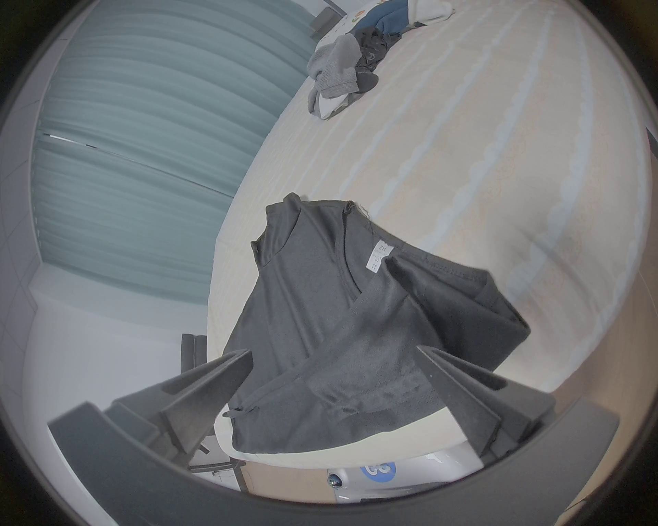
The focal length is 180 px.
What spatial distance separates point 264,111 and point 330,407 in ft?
5.537

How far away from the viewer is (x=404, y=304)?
0.134 meters

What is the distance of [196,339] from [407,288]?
2508 mm

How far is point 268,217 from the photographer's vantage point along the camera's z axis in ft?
1.373

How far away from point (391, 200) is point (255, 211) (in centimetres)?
50.4

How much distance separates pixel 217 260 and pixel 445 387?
1.233m

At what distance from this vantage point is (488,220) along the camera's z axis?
10.8 cm

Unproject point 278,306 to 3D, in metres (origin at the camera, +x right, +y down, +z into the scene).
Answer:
(-0.086, 0.074, 0.292)

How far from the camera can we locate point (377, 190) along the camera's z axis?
0.201 metres

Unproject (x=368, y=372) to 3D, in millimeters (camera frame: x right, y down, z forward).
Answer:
(34, 95, 138)

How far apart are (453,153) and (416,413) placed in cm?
23.4

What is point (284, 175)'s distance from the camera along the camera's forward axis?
1.489ft

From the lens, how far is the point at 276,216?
387mm

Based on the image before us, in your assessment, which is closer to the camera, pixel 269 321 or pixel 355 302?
pixel 355 302

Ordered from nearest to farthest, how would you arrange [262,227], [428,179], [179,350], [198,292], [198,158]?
1. [428,179]
2. [262,227]
3. [198,158]
4. [179,350]
5. [198,292]

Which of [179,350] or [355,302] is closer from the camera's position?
[355,302]

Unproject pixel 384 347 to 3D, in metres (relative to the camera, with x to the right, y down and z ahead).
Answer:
(0.046, 0.071, 0.137)

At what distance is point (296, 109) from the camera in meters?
0.650

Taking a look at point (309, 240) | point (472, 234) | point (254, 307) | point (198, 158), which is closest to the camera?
point (472, 234)

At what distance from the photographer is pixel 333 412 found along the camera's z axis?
0.143 meters

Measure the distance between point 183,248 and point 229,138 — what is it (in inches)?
46.81

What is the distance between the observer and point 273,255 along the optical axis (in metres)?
0.349

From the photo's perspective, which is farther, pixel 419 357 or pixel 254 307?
pixel 254 307
